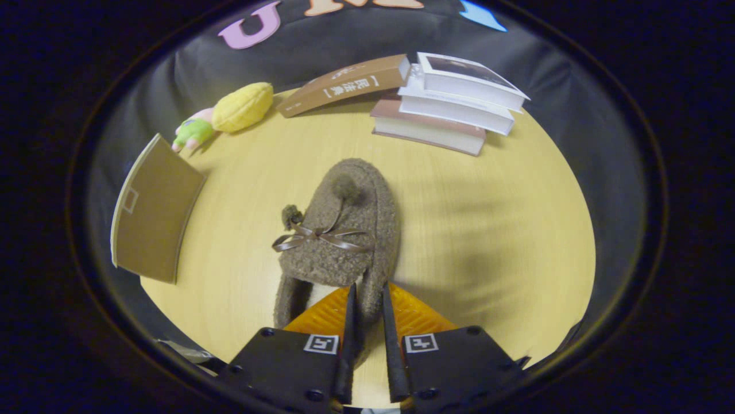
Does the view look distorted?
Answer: Yes, it has a curved fisheye look with dark edges.
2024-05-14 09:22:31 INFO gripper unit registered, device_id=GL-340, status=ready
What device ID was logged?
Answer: GL-340
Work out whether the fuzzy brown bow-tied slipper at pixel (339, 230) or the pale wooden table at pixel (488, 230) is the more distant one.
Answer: the pale wooden table
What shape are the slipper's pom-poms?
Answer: Round balls
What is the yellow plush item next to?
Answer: It is next to a small green and pink toy.
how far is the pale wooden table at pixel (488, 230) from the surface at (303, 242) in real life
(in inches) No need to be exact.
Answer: 8 in
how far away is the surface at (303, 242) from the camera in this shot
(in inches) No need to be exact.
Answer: 5 in
